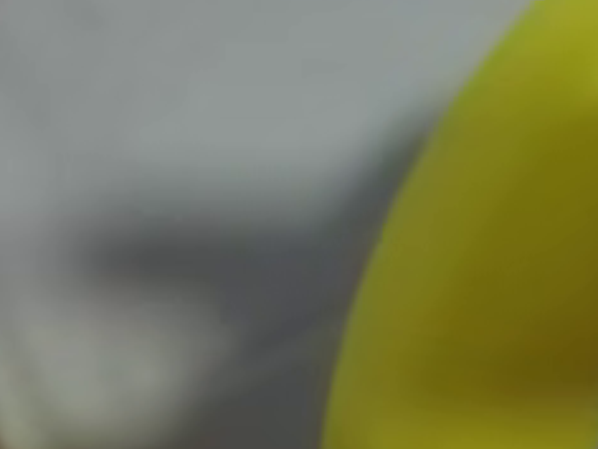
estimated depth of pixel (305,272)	34.6 centimeters
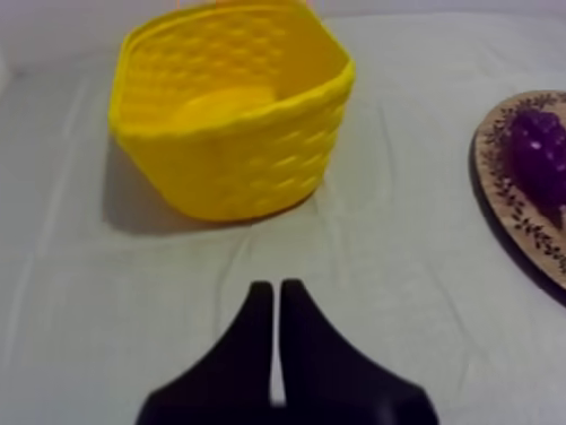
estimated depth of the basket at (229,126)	27.1 centimeters
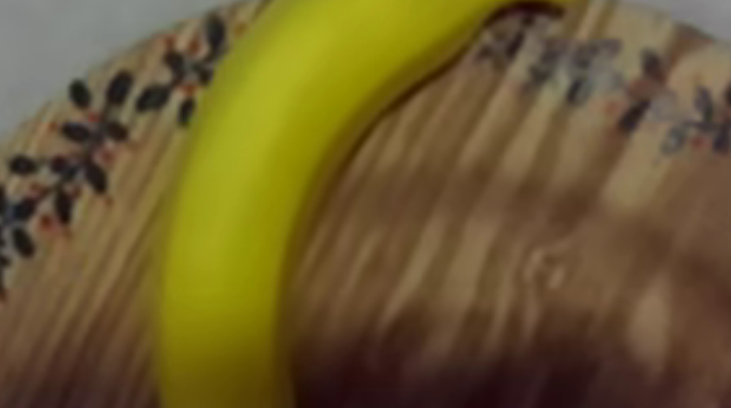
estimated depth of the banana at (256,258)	22.2 centimeters
